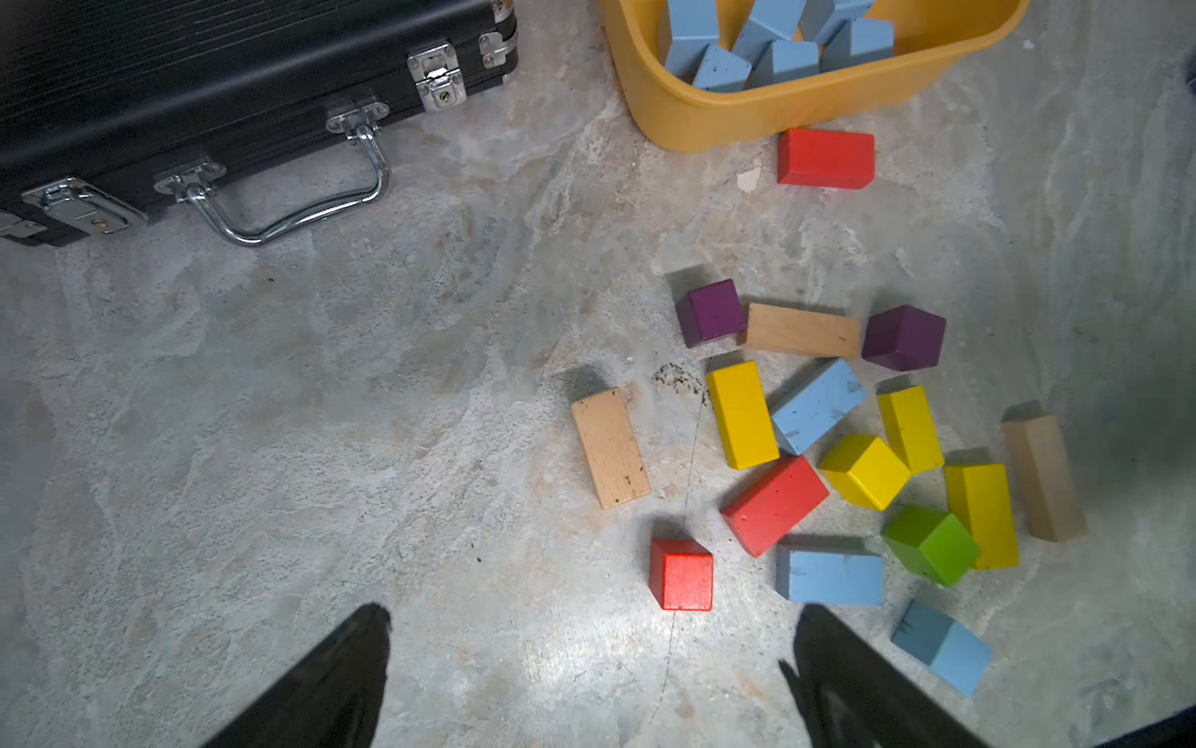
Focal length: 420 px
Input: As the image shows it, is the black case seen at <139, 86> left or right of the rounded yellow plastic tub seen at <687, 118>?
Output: Left
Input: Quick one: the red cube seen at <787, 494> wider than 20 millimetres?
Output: Yes
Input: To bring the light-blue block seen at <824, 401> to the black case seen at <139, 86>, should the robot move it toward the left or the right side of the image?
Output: Left
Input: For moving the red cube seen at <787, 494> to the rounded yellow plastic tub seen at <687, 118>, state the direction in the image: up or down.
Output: Up
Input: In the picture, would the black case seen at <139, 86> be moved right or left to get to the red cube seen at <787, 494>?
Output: Right
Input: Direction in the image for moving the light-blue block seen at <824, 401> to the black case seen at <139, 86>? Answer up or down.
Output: Up
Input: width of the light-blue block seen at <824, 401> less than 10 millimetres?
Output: No
